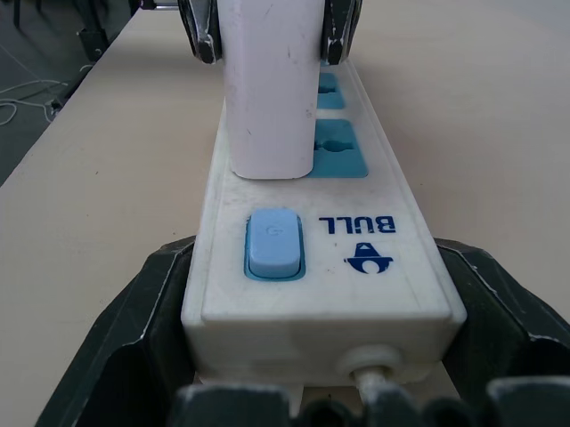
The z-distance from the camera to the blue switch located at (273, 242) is 7cm.
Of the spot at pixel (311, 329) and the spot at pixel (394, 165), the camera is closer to the spot at pixel (311, 329).
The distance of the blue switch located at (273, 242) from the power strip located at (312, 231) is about 1cm.
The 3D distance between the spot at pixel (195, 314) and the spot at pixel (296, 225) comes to 3cm.
